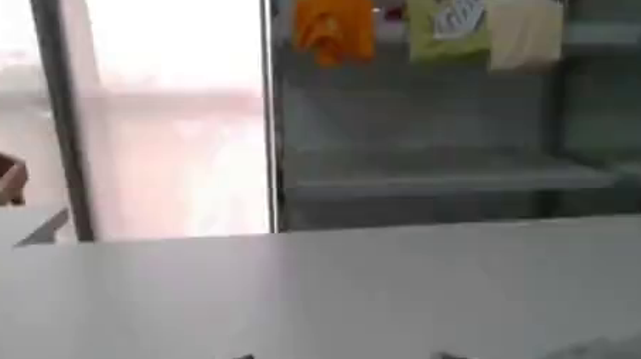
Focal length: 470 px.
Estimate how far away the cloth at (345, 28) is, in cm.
105.3
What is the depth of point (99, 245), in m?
0.592
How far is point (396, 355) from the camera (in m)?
0.361
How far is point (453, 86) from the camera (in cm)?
148.8
